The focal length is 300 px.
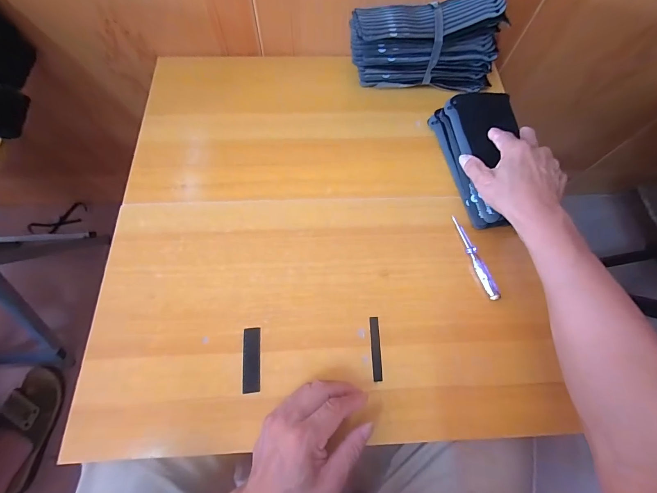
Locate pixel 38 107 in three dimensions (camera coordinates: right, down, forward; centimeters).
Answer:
(-75.2, -35.8, 78.8)

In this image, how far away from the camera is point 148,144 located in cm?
46.2

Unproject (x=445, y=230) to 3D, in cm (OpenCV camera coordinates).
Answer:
(15.8, -2.1, 41.3)

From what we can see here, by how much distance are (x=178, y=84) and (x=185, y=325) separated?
0.394 metres

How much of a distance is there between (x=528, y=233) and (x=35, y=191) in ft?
3.964

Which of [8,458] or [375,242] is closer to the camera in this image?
[375,242]

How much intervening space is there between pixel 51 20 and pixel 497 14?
0.673m

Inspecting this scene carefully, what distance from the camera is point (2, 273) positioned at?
62.7 cm

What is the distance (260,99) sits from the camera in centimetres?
53.8

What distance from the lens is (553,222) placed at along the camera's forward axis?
0.317m

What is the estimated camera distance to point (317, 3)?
485mm

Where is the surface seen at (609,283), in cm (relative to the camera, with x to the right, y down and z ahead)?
(25.6, 3.4, 27.8)

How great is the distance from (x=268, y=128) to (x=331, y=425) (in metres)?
0.462

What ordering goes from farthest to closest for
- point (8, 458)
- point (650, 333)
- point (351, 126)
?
point (8, 458) → point (351, 126) → point (650, 333)

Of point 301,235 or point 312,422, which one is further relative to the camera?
point 301,235

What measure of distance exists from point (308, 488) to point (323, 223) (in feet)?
0.933

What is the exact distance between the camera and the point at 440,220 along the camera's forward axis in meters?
0.418

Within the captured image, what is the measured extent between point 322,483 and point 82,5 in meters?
0.707

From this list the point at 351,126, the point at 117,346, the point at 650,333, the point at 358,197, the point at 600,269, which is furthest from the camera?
the point at 351,126

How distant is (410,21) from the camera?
43.2 centimetres

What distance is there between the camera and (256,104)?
53.7cm

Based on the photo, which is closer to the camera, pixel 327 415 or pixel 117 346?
pixel 327 415

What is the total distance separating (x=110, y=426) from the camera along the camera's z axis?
1.054 feet
